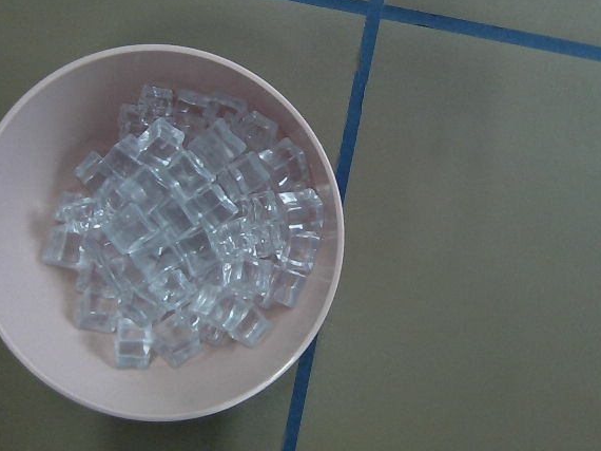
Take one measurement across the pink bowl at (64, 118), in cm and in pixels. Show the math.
Physical size ≈ 20.1 cm
Opposite edges: (161, 44), (161, 419)
Apparent size = 419 − 44 = 375 px
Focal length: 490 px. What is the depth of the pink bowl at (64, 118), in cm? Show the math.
Distance = focal length × physical size ÷ apparent size = 490 × 20.1 ÷ 375 = 26.3 cm
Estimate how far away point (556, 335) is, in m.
0.36
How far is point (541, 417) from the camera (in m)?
0.36
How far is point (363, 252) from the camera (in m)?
0.35
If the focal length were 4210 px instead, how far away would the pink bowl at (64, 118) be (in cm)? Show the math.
Distance = focal length × physical size ÷ apparent size = 4210 × 20.1 ÷ 375 = 225.7 cm
